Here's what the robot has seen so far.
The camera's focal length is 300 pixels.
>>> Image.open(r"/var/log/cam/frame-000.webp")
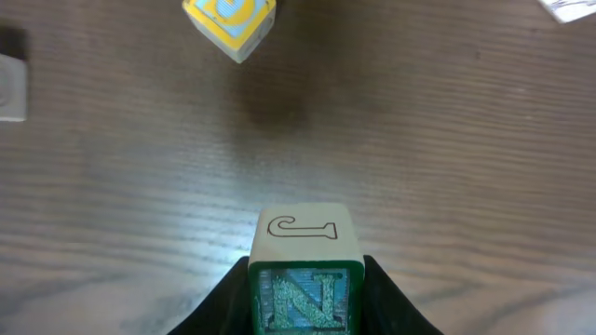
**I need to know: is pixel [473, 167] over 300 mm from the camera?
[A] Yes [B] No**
B

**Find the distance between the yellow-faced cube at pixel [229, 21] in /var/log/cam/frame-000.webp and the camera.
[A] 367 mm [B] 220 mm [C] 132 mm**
C

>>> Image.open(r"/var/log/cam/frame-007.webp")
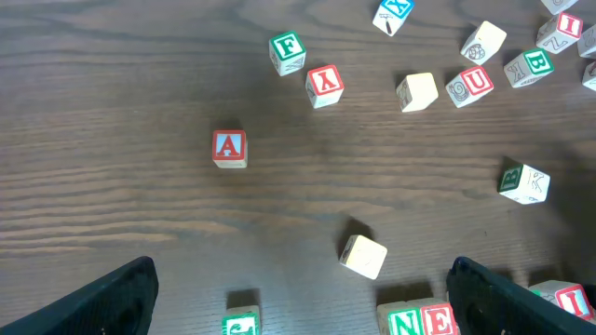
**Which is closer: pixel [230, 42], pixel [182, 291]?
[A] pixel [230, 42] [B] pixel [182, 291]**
B

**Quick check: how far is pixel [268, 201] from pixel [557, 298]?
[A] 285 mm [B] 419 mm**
A

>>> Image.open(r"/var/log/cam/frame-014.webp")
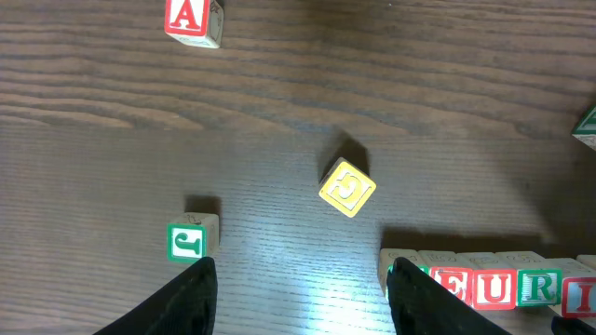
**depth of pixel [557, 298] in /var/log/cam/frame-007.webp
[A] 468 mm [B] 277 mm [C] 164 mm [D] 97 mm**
B

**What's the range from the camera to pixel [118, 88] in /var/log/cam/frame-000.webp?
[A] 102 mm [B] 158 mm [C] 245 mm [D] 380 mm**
B

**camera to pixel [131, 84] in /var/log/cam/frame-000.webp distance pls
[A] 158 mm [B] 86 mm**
A

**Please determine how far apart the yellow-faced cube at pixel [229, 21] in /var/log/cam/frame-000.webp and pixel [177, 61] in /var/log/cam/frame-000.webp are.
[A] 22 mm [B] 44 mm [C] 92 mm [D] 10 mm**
B

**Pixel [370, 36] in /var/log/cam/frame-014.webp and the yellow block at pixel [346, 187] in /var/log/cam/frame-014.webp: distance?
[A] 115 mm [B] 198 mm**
A

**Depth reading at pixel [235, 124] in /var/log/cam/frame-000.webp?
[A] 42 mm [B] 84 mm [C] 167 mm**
C

